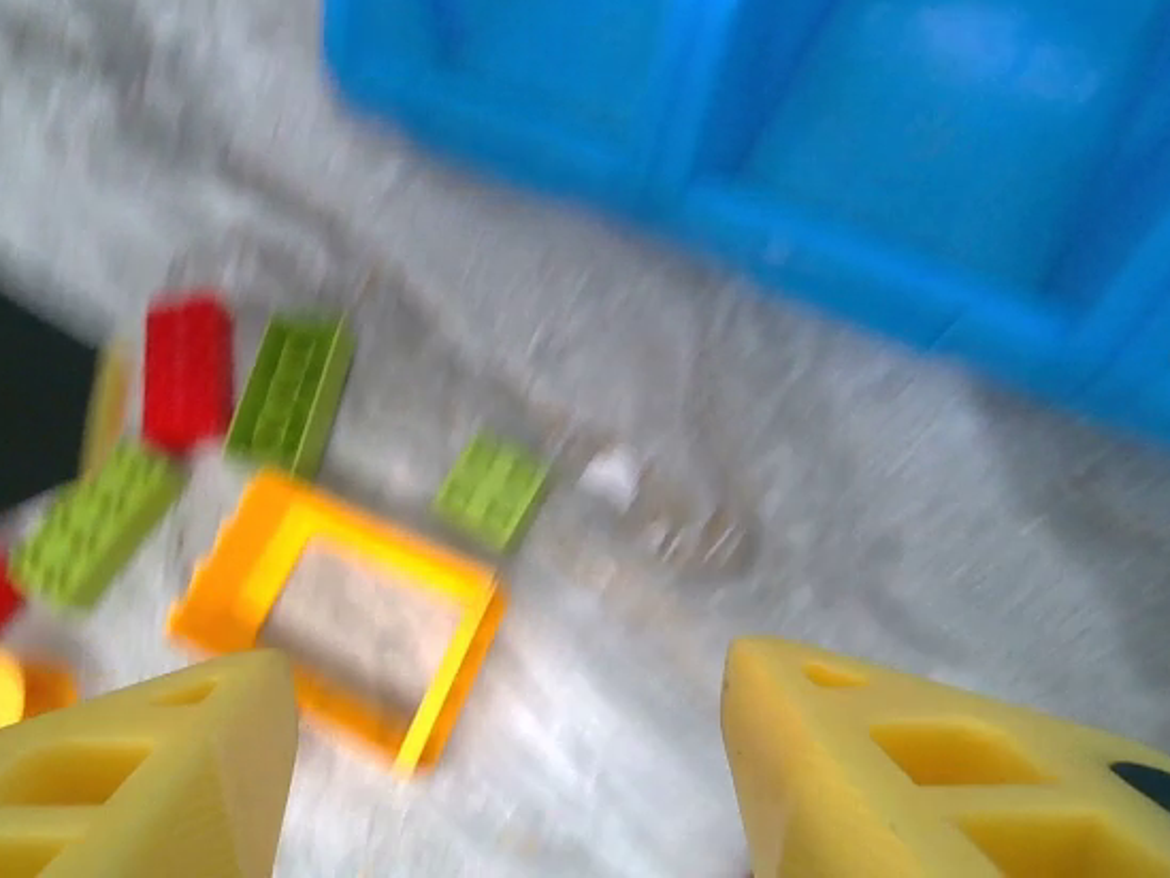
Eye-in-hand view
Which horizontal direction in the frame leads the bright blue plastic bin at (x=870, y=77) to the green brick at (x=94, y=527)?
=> Left
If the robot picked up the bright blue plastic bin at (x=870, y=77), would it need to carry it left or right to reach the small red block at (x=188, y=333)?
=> Left
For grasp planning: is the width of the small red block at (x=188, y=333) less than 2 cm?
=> No
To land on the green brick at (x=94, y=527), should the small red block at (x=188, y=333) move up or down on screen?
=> Down
